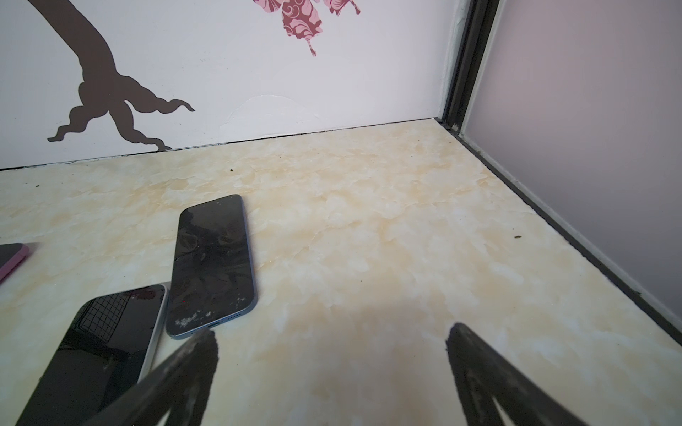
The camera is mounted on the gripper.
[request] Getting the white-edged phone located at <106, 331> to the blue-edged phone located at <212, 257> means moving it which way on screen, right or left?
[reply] right
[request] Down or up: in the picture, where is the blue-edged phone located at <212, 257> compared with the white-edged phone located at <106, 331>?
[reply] up
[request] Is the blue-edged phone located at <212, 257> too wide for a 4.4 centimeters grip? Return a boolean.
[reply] True
